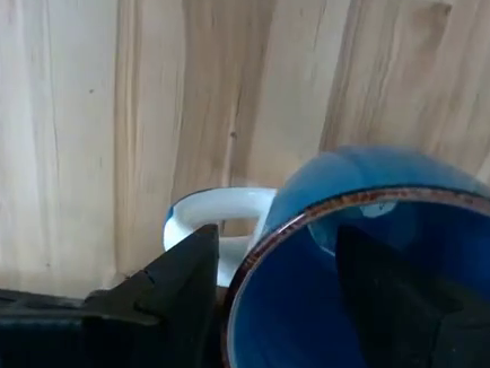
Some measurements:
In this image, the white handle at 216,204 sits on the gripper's left.
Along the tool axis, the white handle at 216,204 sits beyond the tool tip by 6 centimetres.
